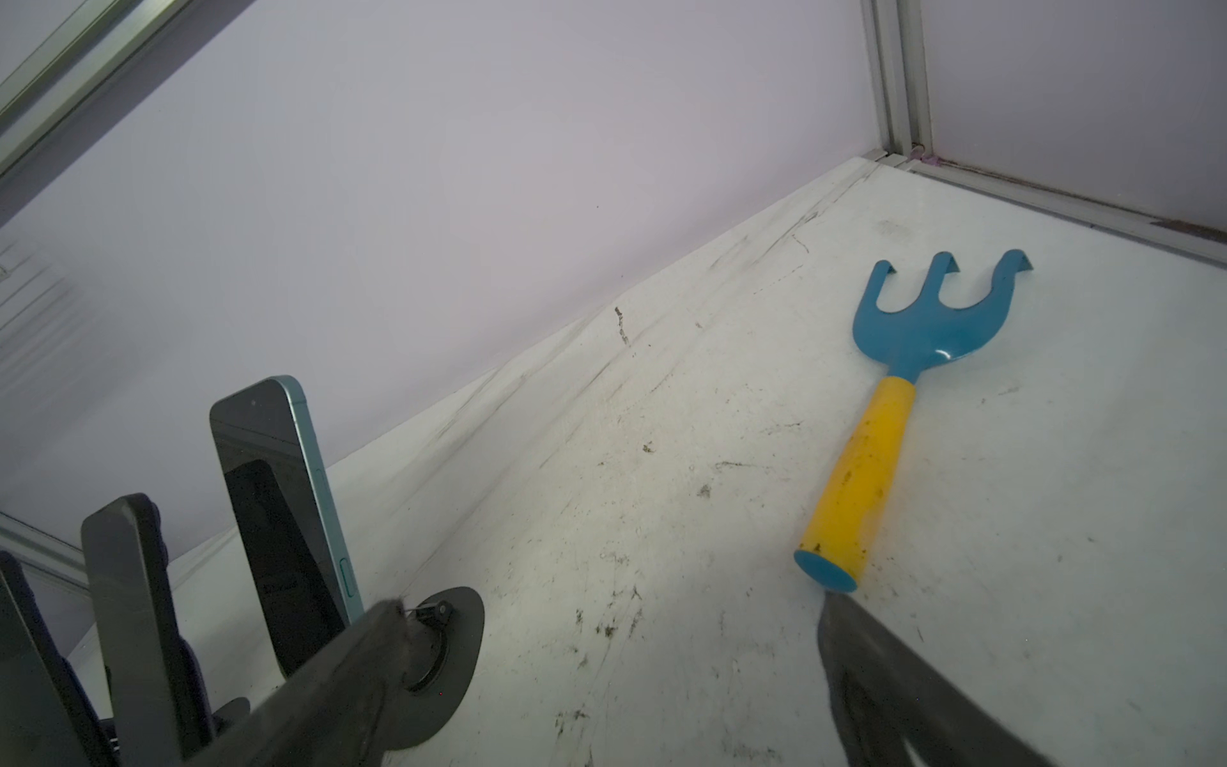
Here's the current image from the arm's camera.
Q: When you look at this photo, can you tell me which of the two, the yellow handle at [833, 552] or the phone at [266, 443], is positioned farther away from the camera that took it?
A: The phone is further.
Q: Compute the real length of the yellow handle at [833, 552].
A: I'd put the yellow handle at [833, 552] at 10.3 cm.
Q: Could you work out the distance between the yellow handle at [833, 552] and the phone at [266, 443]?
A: Somewhere around 26.3 cm.
